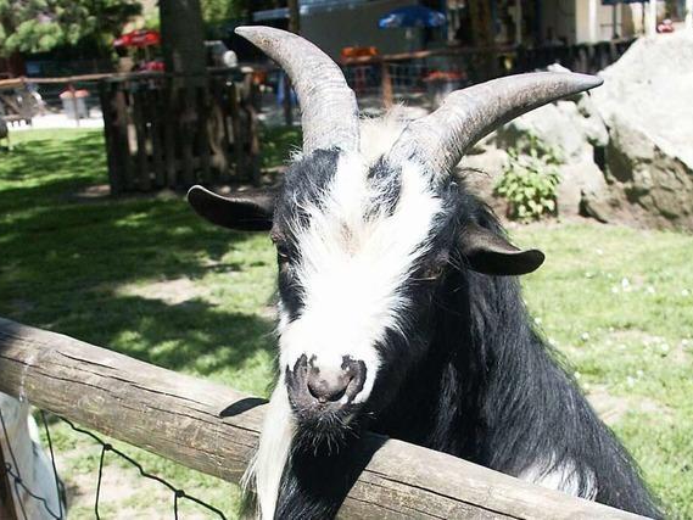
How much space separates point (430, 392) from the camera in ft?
8.11

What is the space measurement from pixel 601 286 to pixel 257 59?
96.3 ft

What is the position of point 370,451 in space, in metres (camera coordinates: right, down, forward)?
(0.05, 0.38, 1.82)

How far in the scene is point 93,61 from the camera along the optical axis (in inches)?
1322

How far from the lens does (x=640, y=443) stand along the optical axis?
450 centimetres

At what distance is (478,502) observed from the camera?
5.14 feet

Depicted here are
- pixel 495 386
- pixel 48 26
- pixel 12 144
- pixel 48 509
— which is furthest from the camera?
pixel 48 26

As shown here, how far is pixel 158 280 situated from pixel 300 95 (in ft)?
17.8

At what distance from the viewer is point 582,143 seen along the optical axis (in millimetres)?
9652

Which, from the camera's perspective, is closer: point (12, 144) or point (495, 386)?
point (495, 386)

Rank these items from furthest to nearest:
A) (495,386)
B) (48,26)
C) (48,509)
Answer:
(48,26)
(48,509)
(495,386)

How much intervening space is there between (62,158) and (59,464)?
12.7 meters

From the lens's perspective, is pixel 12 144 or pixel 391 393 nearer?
pixel 391 393

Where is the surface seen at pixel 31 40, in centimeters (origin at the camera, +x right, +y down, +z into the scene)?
(-990, -688, 2856)

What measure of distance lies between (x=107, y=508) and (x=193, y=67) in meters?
8.06

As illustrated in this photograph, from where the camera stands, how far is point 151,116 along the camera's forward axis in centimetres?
1135

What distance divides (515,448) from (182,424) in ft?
3.09

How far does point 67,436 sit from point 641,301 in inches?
161

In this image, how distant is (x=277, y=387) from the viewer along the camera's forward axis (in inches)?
85.8

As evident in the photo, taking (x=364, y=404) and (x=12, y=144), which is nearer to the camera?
(x=364, y=404)

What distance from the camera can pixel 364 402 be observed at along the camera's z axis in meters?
1.92

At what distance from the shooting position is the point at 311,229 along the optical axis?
2159 mm

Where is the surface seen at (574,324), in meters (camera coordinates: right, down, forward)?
(1.55, 0.44, 6.18)
